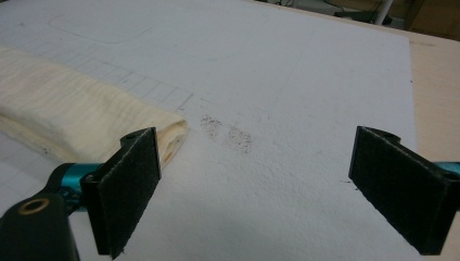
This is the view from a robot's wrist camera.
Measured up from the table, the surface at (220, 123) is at zero inches.
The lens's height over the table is six inches.
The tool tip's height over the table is two inches.
